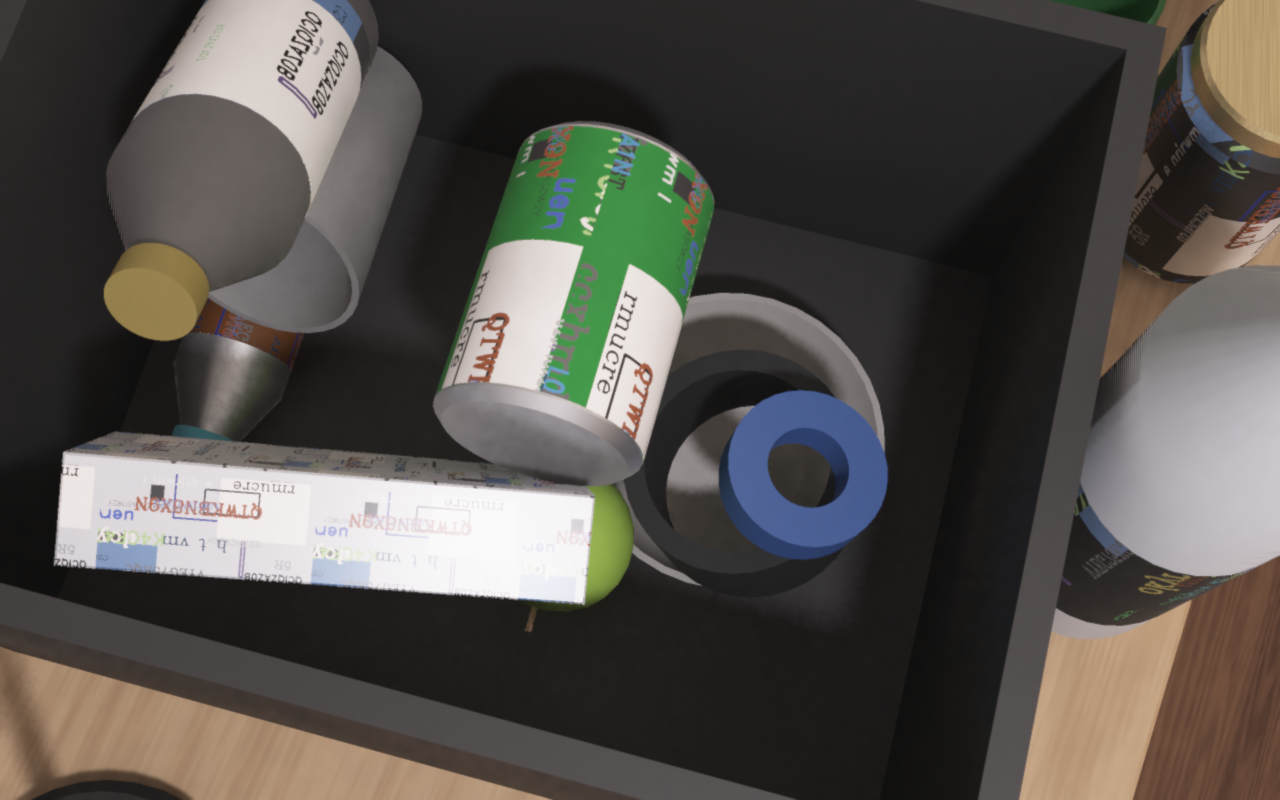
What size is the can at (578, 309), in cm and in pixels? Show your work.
Actual size ≈ 12.6 cm
Endpoints: (523, 474), (638, 131)
Apparent size = √((638 - 523)² + (474 - 131)²) = 362 px
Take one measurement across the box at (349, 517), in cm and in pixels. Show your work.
Actual size ≈ 17.3 cm
Endpoints: (60, 496), (590, 535)
Apparent size = √((590 - 60)² + (535 - 496)²) = 531 px
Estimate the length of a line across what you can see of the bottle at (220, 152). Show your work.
Actual size ≈ 6.5 cm
Endpoints: (135, 116), (315, 194)
Apparent size = √((315 - 135)² + (194 - 116)²) = 196 px
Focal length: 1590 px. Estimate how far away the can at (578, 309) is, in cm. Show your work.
Depth = focal length · actual size / apparent size = 1590 · 12.6 / 362 = 55.3 cm
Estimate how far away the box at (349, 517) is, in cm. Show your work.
Depth = focal length · actual size / apparent size = 1590 · 17.3 / 531 = 51.8 cm
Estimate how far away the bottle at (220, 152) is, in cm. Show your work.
Depth = focal length · actual size / apparent size = 1590 · 6.5 / 196 = 52.7 cm
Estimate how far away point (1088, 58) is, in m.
0.564
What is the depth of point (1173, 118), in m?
0.660
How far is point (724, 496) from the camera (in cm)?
61.1
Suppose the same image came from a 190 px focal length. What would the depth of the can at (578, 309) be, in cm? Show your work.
Depth = focal length · actual size / apparent size = 190 · 12.6 / 362 = 6.6 cm
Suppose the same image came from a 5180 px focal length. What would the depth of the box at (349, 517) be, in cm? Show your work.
Depth = focal length · actual size / apparent size = 5180 · 17.3 / 531 = 168.8 cm
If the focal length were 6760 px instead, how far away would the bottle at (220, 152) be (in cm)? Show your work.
Depth = focal length · actual size / apparent size = 6760 · 6.5 / 196 = 224.2 cm
